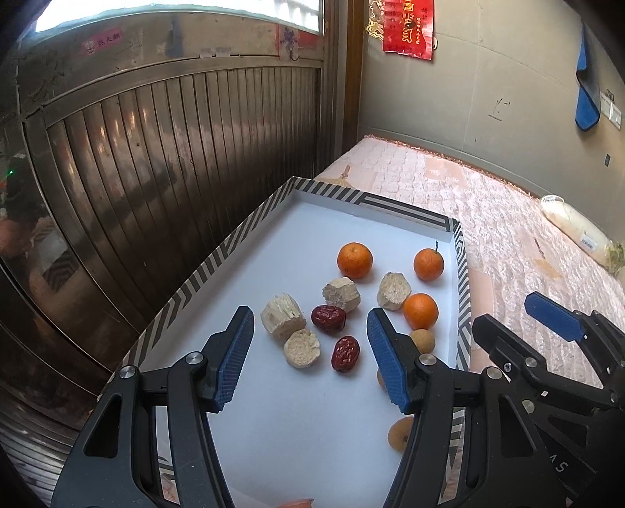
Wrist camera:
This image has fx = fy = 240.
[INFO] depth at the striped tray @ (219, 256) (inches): 8.3
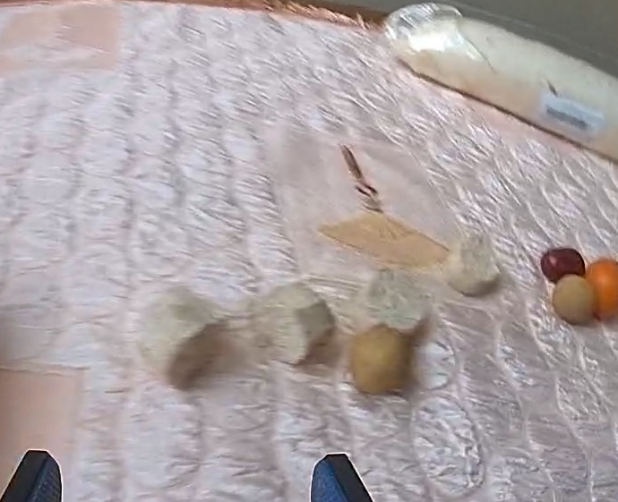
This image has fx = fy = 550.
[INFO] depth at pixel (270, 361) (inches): 8.3
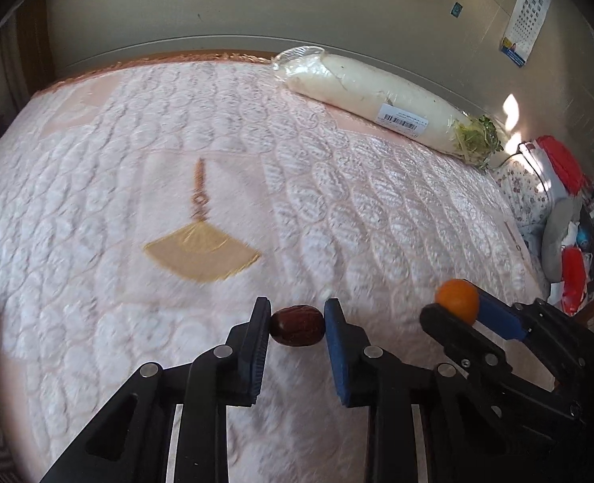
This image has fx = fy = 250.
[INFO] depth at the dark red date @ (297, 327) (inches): 4.3
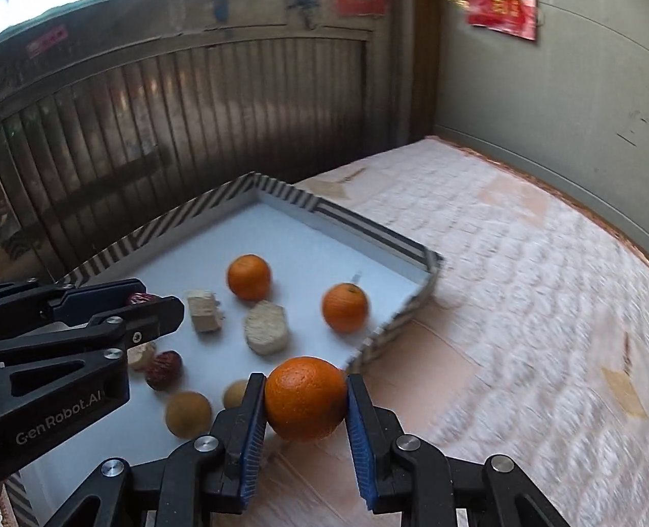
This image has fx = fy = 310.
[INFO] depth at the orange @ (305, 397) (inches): 3.8
